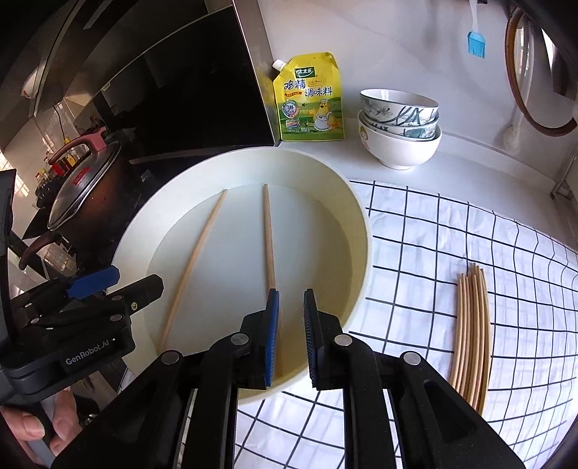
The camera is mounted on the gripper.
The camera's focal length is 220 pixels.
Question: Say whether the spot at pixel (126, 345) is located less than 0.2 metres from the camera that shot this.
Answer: yes

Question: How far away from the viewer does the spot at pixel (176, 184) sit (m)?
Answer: 0.273 metres

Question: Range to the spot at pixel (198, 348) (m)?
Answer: 0.191 metres

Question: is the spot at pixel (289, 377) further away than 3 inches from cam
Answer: yes

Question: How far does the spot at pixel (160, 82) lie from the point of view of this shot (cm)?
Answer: 30.5 centimetres

